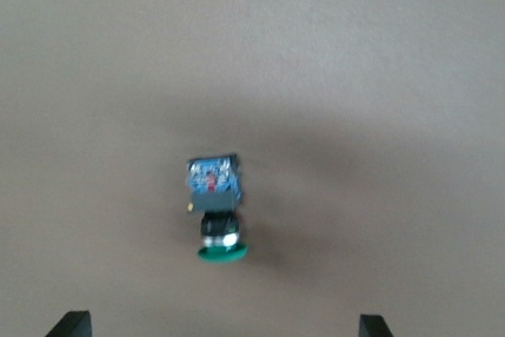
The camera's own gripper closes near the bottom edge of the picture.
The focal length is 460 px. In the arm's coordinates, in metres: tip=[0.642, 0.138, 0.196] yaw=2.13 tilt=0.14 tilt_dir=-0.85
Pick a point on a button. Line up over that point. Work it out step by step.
Button: pixel (216, 199)
Going straight down, the gripper lands at: (278, 200)
Offset right in the image ≈ -0.043 m
Offset up in the image ≈ 0.006 m
Image right, in the arm's axes = (cos(yaw), sin(yaw)) = (cos(2.13), sin(2.13)) = (-0.531, 0.848)
Image up, in the arm's axes = (-sin(yaw), cos(yaw)) = (-0.848, -0.531)
Move = offset right * image right + offset up * image up = -0.043 * (-0.531, 0.848) + 0.006 * (-0.848, -0.531) = (0.018, -0.040) m
New position = tip + move = (0.642, 0.138) + (0.018, -0.040) = (0.660, 0.098) m
Distance to move = sqrt(0.018^2 + (-0.040)^2) = 0.044 m
Lined up before moving (within 0.02 m)? 0.044 >= 0.02, so no
